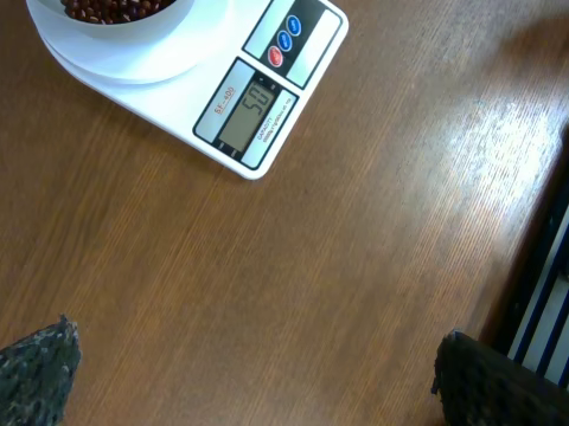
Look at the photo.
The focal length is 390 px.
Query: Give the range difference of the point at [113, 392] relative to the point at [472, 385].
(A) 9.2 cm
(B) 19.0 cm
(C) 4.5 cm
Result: B
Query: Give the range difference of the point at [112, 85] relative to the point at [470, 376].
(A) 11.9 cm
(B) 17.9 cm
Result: B
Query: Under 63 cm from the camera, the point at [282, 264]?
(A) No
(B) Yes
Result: B
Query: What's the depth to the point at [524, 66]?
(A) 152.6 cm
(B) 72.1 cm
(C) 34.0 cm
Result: C
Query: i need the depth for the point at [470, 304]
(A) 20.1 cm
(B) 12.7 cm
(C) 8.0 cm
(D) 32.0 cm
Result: D
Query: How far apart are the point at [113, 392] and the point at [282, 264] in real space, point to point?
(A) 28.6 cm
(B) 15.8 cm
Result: B
